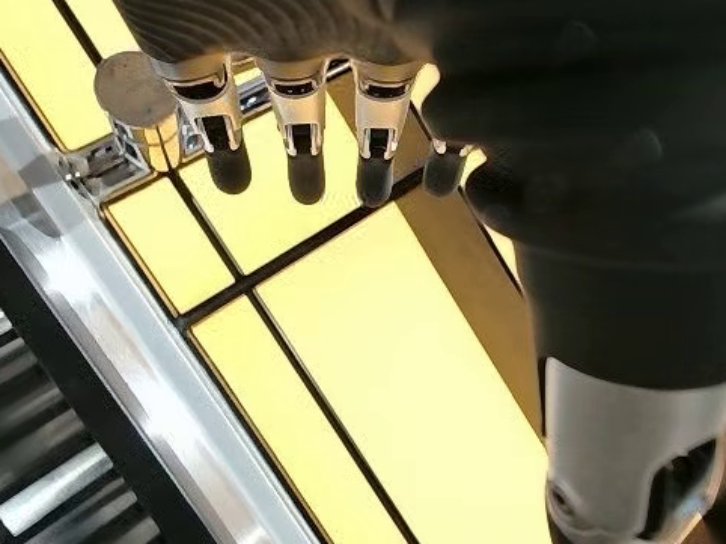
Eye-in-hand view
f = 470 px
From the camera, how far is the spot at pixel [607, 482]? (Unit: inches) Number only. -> 2.7
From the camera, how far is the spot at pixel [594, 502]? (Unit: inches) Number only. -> 2.9
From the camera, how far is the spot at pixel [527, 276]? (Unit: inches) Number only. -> 2.5
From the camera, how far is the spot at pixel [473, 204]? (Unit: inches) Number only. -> 2.6
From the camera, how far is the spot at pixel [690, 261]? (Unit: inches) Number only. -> 2.0
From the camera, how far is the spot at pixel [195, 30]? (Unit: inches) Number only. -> 3.3
